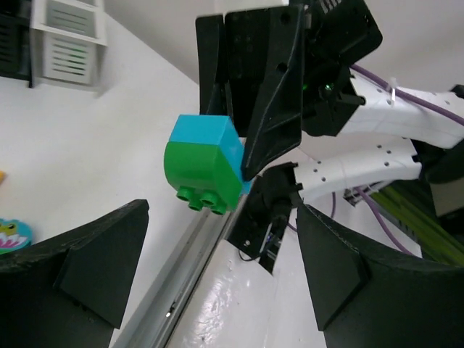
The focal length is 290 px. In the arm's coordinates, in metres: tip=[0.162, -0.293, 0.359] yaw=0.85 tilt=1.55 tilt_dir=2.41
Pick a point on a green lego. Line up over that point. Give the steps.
Green lego: pixel (199, 170)
Where the gripper would land: (105, 324)
Gap right in the image ≈ -0.015 m, ignoring height (the point only appears right of the landing spot because of the viewpoint)
Gap up in the image ≈ 0.017 m
Image right, in the arm's axes = (cos(yaw), sin(yaw)) = (cos(0.85), sin(0.85)) = (0.660, 0.751)
Image up, in the arm's axes = (-sin(yaw), cos(yaw)) = (-0.751, 0.660)
Move = gap right × image right + gap up × image up = -0.015 × (0.660, 0.751) + 0.017 × (-0.751, 0.660) = (-0.023, 0.000) m
New position = tip + move = (0.162, -0.293) + (-0.023, 0.000) = (0.139, -0.293) m
Length of the move = √((-0.023)² + 0.000²) = 0.023 m
Already lined up (within 0.02 m)? 0.023 ≥ 0.02, so no
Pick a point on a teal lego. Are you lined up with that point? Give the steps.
Teal lego: pixel (206, 130)
Where the gripper would land: (105, 324)
Gap right in the image ≈ -0.017 m, ignoring height (the point only appears right of the landing spot because of the viewpoint)
Gap up in the image ≈ 0.037 m
Image right, in the arm's axes = (cos(yaw), sin(yaw)) = (cos(0.85), sin(0.85)) = (0.660, 0.751)
Image up, in the arm's axes = (-sin(yaw), cos(yaw)) = (-0.751, 0.660)
Move = gap right × image right + gap up × image up = -0.017 × (0.660, 0.751) + 0.037 × (-0.751, 0.660) = (-0.039, 0.012) m
New position = tip + move = (0.162, -0.293) + (-0.039, 0.012) = (0.123, -0.281) m
Length of the move = √((-0.039)² + 0.012²) = 0.041 m
Lined up (within 0.02 m)? 0.041 ≥ 0.02, so no
